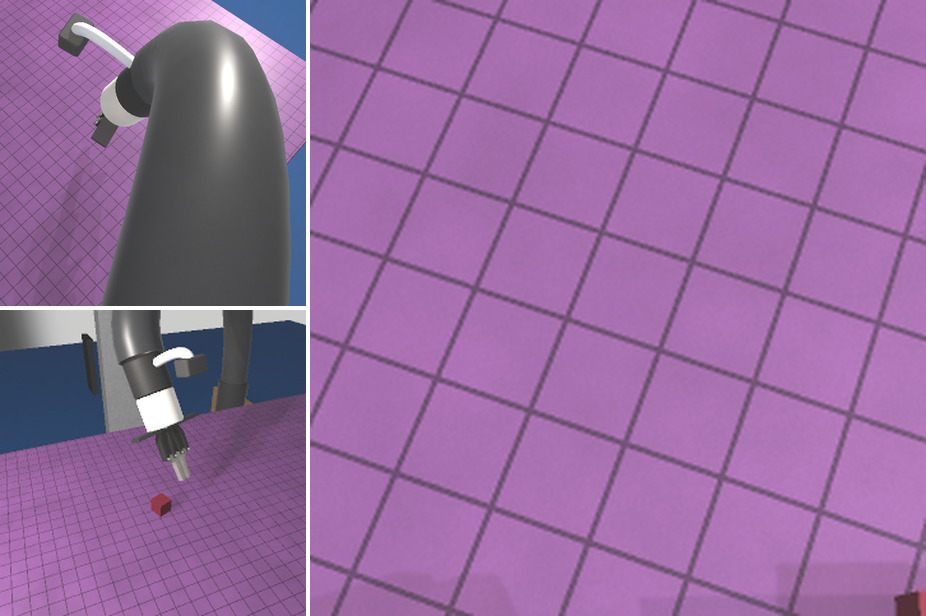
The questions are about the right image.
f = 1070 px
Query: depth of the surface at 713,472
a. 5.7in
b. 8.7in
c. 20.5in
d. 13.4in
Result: b.
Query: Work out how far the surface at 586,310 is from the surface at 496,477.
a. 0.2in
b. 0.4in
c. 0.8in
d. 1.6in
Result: d.
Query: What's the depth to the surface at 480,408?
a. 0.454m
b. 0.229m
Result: b.
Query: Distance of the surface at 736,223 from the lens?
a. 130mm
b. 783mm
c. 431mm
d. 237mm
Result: d.
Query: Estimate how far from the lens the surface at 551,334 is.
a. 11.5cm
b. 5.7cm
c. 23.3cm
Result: c.
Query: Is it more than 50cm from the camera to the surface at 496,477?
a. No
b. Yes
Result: a.
